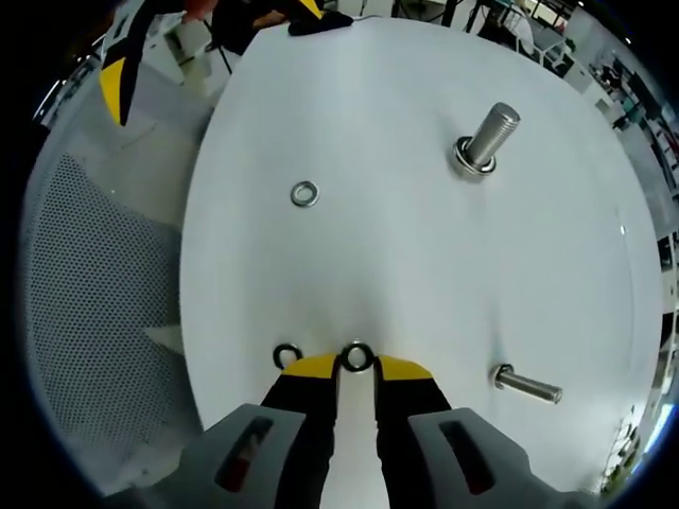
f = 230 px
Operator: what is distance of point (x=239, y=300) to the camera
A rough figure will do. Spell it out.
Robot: one hundred twenty-eight millimetres
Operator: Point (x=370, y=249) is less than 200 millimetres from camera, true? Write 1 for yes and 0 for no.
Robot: 1
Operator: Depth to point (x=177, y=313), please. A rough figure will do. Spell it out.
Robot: one hundred thirty-five millimetres
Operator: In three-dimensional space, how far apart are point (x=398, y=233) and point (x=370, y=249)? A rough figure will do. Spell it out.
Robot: twenty millimetres
